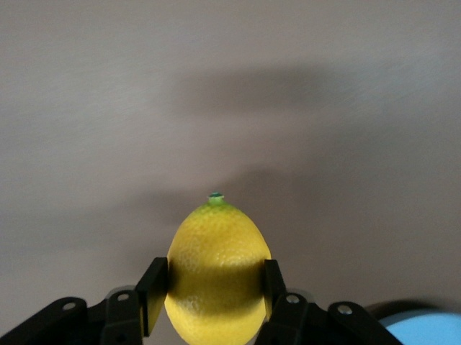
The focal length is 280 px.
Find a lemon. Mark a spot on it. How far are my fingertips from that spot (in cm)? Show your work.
Where the fingertips would meet: pixel (215, 280), depth ≈ 16.4 cm
Lemon: pixel (218, 251), depth ≈ 13.6 cm
Forward = object depth - fingertip depth = 13.6 - 16.4 = -2.8 cm
Right of the fingertips ≈ 0.3 cm
Down from the fingertips ≈ -2.5 cm
Total distance = sqrt(forward^2 + right^2 + down^2) = sqrt((-2.8)^2 + 0.3^2 + (-2.5)^2) = 3.8 cm
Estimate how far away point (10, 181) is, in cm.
22.2
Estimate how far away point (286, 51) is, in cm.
21.4
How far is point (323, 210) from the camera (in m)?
0.251
